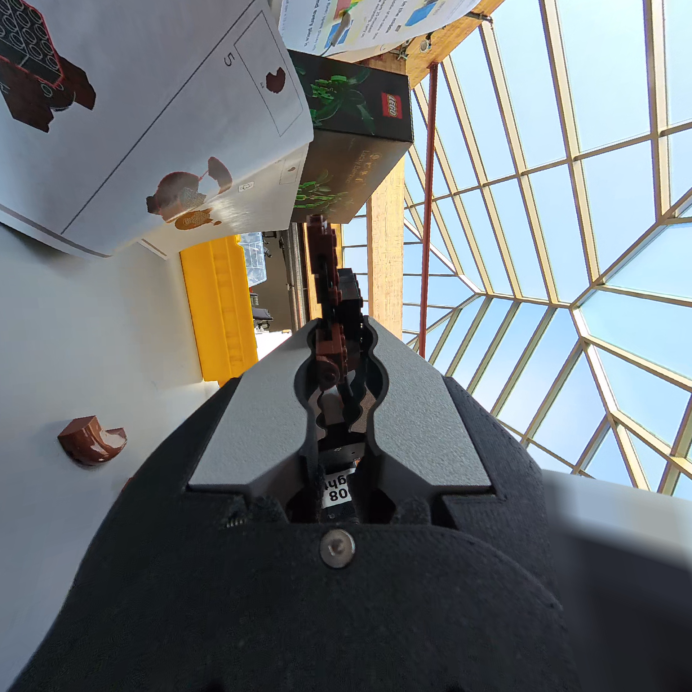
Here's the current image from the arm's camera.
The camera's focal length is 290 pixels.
Which sits closer to the camera, the surface at 484,87 or the surface at 461,479, in this frame?

The surface at 461,479

What distance is there between the surface at 575,186 and the surface at 461,479 (inches)? Roughly is fine.

212 in

What is the depth value of the surface at 438,451 (inches)? Roughly is fine.

3 in

Depth-wise, the surface at 575,186 or the surface at 77,15: which comes first?

The surface at 77,15

